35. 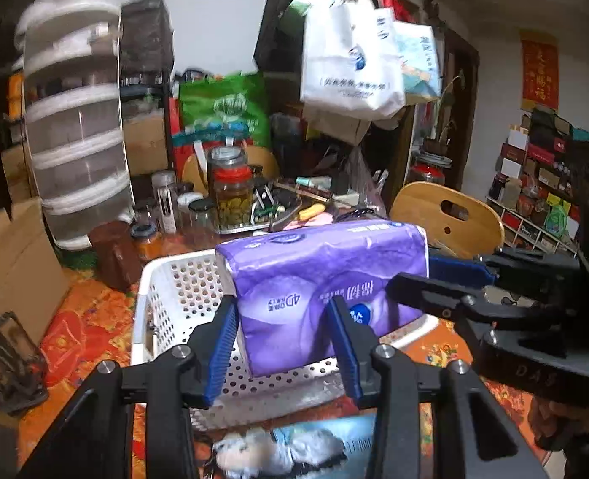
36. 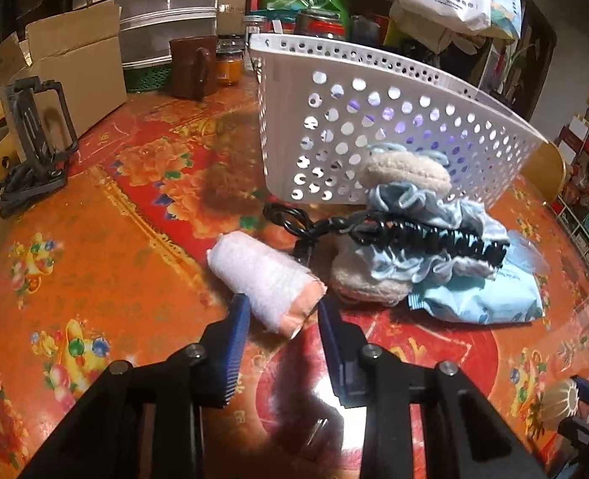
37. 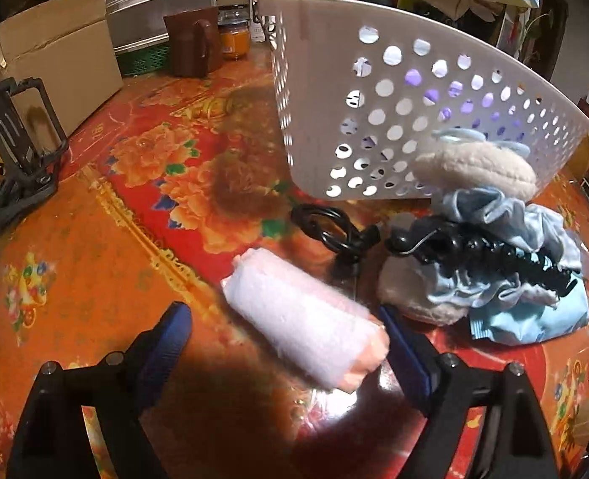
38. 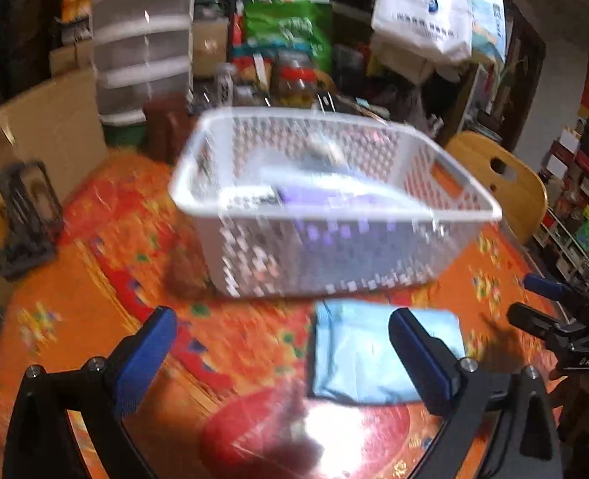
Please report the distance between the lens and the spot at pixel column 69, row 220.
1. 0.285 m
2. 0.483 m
1.
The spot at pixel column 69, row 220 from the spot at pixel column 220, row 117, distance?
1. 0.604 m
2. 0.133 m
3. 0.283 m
3.
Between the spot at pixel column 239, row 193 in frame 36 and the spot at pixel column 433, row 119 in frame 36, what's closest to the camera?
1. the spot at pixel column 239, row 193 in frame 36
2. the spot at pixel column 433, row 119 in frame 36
2.
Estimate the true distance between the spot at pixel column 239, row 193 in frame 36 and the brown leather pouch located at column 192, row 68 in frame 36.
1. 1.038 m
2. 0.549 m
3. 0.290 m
3.
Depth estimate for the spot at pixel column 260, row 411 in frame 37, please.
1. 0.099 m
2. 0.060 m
1.
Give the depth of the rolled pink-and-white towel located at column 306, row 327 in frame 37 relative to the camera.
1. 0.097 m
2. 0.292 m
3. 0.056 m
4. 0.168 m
1.
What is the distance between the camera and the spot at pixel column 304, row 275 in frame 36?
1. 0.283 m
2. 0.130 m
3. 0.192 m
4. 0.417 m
2.
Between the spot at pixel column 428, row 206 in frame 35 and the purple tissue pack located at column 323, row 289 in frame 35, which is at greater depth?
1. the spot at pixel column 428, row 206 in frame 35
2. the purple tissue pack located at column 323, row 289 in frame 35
1.
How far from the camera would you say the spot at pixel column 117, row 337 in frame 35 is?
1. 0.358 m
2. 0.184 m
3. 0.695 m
1.
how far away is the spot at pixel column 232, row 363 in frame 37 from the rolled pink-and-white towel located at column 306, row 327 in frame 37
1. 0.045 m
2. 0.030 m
1.
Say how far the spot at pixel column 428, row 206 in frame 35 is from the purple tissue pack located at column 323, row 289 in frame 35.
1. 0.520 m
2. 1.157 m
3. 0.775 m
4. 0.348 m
3.
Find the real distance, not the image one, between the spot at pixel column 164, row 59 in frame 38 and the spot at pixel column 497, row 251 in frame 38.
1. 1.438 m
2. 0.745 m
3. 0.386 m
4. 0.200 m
2.
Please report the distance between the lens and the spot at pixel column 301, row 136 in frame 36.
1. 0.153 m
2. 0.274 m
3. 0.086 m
1.
